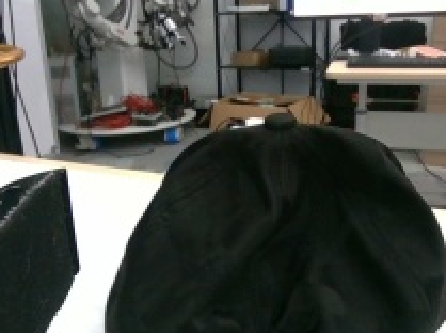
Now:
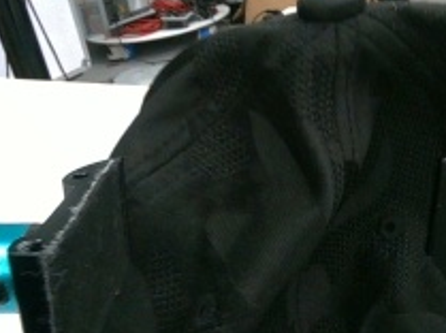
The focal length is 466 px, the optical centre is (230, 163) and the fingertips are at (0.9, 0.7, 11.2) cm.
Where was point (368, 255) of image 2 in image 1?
[295, 258]
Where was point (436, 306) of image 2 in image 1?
[329, 283]
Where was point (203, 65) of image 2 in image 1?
[215, 145]
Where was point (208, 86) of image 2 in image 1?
[215, 156]
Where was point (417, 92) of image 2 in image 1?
[321, 169]
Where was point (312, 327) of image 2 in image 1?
[263, 297]
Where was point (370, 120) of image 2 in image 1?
[297, 180]
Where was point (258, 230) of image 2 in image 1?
[237, 227]
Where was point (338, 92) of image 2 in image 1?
[281, 163]
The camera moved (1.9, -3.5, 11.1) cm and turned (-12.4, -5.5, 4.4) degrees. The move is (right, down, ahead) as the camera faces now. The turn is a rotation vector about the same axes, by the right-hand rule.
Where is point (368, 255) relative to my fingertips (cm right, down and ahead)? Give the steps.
Same point in image 1: (295, 258)
Lens distortion: small
Corrected for the turn = (295, 258) rotated by (12.4, 5.5, -4.4) degrees = (343, 150)
Disparity in y = 150 - 255 = -105 px
Pixels from centre = 150 - 163 = -13 px
Depth = (focal length · move down - pixels from centre · move ahead) / disparity = (466 · (-3.5) - (-13) · 11.1) / (-105) = (-1631 - (-144.3)) / (-105) = -1486.7 / (-105) = 14.2 cm
Right of the camera = (x - centre x) · depth / focal length = (368 - 230) · 14.2 / 466 = 4.2 cm
Down from the camera = (y - centre y) · depth / focal length = (255 - 163) · 14.2 / 466 = 2.8 cm
Offset = (right, down, depth) - fingertips = (4.2, 2.8, 14.2) - (0.9, 0.7, 11.2) = (3.3, 2.1, 3.0) cm
Between the fingers? no
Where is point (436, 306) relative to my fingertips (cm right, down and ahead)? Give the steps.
Same point in image 1: (329, 283)
Lens distortion: small
Corrected for the turn = (329, 283) rotated by (12.4, 5.5, -4.4) degrees = (378, 172)
Disparity in y = 172 - 306 = -134 px
Pixels from centre = 172 - 163 = 9 px
Depth = (focal length · move down - pixels from centre · move ahead) / disparity = (466 · (-3.5) - 9 · 11.1) / (-134) = (-1631 - 99.9) / (-134) = -1730.9 / (-134) = 12.9 cm
Right of the camera = (x - centre x) · depth / focal length = (436 - 230) · 12.9 / 466 = 5.7 cm
Down from the camera = (y - centre y) · depth / focal length = (306 - 163) · 12.9 / 466 = 4.0 cm
Offset = (right, down, depth) - fingertips = (5.7, 4.0, 12.9) - (0.9, 0.7, 11.2) = (4.8, 3.3, 1.7) cm
Between the fingers? no
